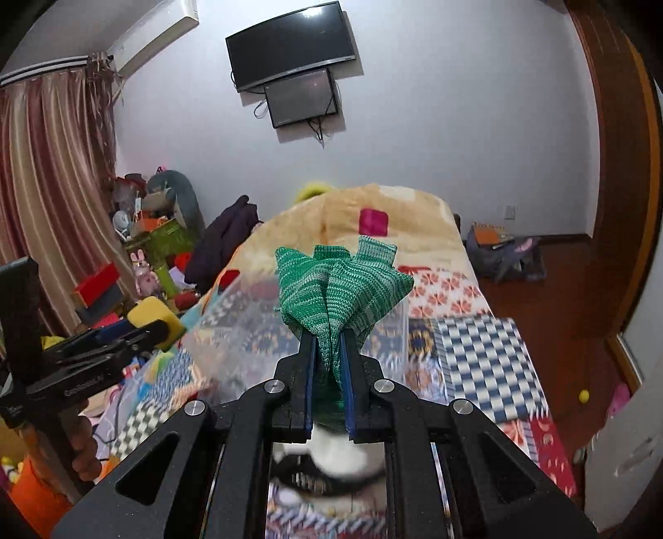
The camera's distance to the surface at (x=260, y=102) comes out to 1.263 m.
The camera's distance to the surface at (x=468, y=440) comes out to 0.050 m.
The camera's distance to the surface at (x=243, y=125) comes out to 1.357 m.
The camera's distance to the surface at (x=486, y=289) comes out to 1.154 m.
